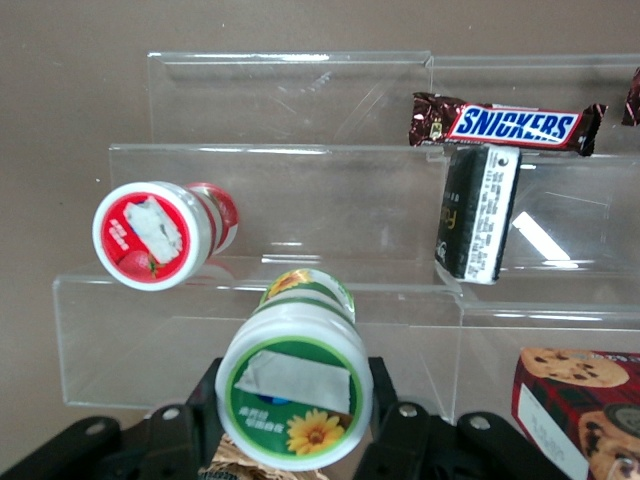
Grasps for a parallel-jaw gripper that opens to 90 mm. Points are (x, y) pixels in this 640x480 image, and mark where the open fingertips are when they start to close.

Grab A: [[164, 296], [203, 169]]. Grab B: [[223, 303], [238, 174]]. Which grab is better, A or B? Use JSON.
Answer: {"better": "A", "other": "slips"}

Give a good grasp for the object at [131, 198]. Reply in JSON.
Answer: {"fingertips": [[151, 164], [193, 295]]}

